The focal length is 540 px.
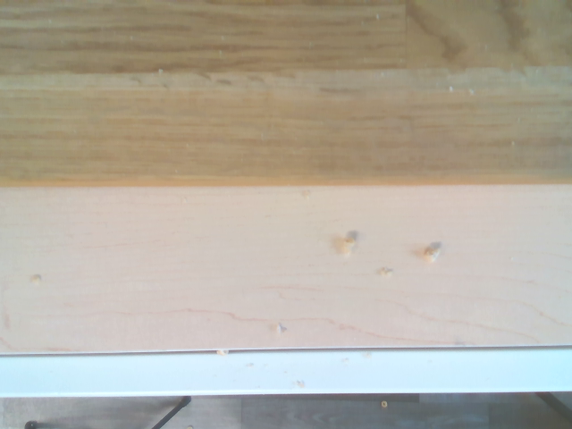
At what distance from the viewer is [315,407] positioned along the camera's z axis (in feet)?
2.763

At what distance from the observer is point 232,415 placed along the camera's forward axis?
846 mm

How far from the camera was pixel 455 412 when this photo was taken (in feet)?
2.748
